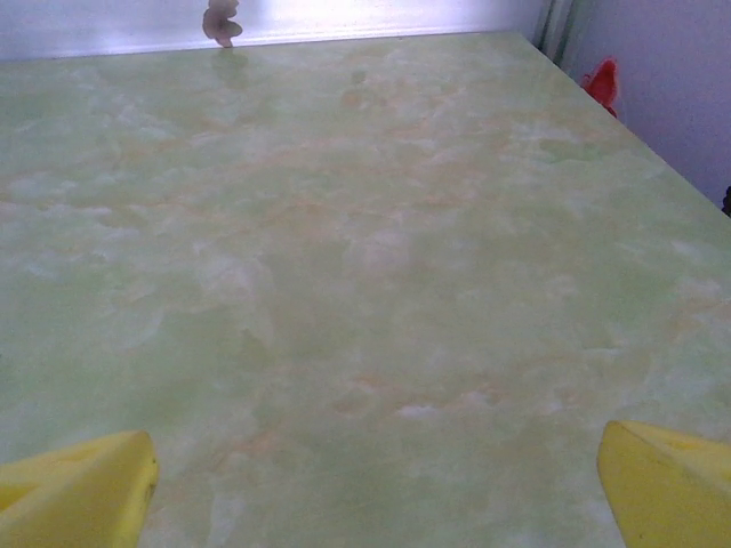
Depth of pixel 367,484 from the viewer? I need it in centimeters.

Approximately 15.1 cm.

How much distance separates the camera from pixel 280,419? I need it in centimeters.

Around 16.6 cm.

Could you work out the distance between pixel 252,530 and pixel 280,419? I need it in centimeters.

Roughly 3.7 cm.

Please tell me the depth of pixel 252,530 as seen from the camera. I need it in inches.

The camera is 5.6 in from pixel 252,530.

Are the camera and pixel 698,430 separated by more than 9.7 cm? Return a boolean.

True

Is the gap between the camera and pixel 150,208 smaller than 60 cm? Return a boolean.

True

